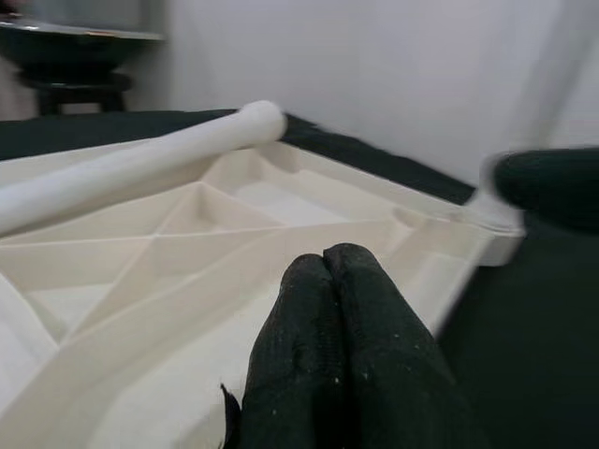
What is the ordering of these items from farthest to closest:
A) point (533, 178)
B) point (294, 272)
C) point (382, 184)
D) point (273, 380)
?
point (382, 184)
point (533, 178)
point (294, 272)
point (273, 380)

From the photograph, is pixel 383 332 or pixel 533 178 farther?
pixel 533 178

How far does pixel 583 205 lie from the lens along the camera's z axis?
13.0 cm

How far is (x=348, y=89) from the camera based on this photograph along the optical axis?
81.9 cm

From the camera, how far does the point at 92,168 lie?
370 mm

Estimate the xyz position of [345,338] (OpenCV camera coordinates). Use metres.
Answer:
(0.008, 0.020, 0.067)

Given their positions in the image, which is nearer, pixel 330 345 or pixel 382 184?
pixel 330 345

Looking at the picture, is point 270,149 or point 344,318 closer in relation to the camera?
point 344,318

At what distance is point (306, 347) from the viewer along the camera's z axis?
6.2cm

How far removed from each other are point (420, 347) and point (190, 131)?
1.388 feet

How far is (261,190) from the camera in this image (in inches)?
19.02

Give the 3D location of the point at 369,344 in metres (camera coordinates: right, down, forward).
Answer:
(0.011, 0.020, 0.062)

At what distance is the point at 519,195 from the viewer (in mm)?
138

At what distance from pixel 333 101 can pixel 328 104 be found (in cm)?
1.6

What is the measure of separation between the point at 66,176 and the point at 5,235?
0.245 feet

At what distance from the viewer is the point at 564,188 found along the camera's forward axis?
132 millimetres

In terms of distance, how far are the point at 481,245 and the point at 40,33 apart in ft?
3.41

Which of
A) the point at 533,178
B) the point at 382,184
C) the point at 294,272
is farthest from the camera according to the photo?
the point at 382,184

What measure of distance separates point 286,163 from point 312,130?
298 millimetres

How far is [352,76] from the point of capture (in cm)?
80.7

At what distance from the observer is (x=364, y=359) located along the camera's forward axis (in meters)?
0.06

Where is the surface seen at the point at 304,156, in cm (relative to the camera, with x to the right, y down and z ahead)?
(0.2, -8.9, 51.5)

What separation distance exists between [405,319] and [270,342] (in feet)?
0.08
